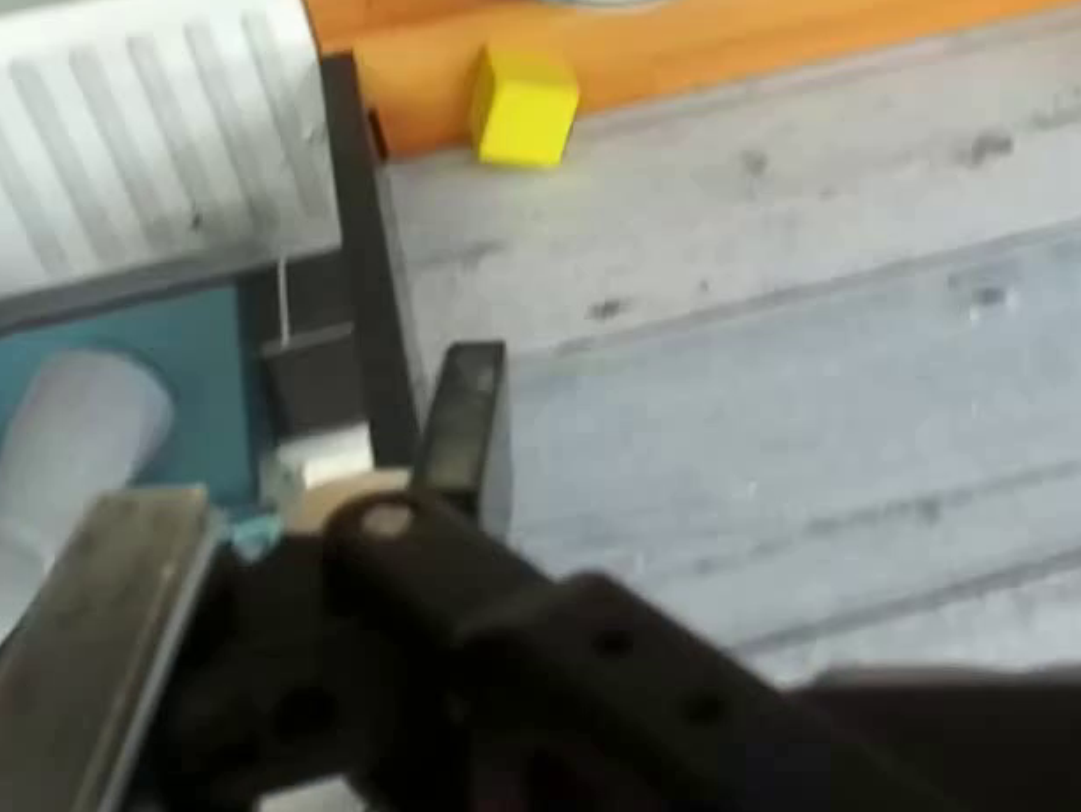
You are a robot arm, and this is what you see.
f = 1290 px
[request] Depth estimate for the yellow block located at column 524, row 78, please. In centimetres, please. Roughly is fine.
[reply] 44
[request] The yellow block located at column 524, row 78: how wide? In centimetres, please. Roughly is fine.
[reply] 4
